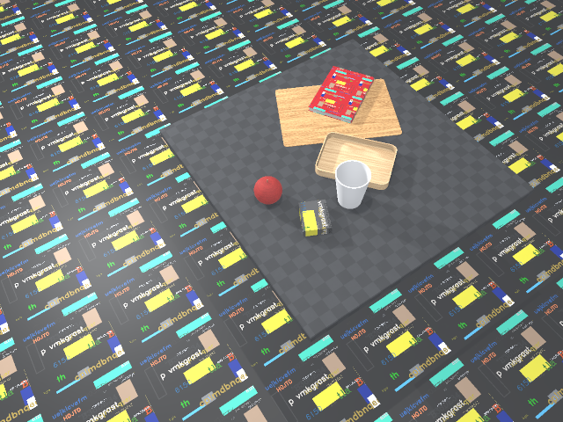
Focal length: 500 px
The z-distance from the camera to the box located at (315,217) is 1.27 m.
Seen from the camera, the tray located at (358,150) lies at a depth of 1.42 m.
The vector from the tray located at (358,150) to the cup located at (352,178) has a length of 0.14 m.
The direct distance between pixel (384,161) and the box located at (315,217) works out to 0.28 m.
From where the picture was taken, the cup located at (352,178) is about 1.31 m away.
